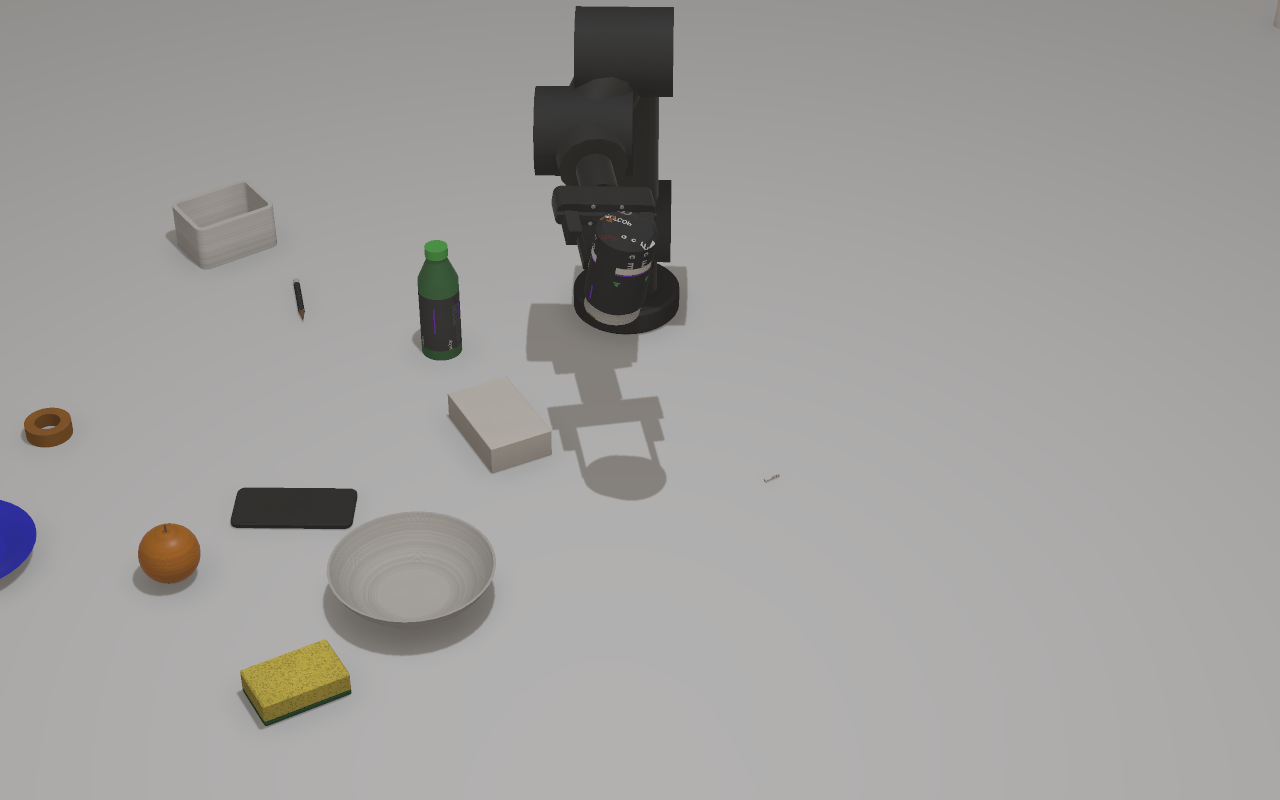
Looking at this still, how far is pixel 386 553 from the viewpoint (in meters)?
2.60

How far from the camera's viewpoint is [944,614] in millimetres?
2537

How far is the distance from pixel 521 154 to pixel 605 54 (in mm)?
730

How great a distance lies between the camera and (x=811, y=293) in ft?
10.05

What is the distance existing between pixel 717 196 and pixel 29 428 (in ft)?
3.46

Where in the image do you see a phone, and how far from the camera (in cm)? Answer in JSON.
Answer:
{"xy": [294, 508], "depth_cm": 267.3}

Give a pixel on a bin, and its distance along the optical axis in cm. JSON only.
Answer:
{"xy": [224, 224], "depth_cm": 308.2}

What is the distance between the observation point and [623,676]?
8.050ft

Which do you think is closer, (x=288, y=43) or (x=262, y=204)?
(x=262, y=204)

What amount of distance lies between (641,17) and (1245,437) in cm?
92.4

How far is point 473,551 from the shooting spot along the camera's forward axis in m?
2.58

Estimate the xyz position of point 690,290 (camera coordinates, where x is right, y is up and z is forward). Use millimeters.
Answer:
(70, 151, 3067)

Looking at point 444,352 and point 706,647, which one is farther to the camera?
point 444,352

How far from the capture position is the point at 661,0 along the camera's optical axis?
12.384 feet

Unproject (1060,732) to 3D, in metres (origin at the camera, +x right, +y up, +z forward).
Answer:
(0.451, -0.356, 2.387)

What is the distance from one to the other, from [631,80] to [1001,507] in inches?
26.78

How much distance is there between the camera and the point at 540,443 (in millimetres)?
2751

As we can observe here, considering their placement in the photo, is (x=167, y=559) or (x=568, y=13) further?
(x=568, y=13)

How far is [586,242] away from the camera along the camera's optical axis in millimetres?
2911
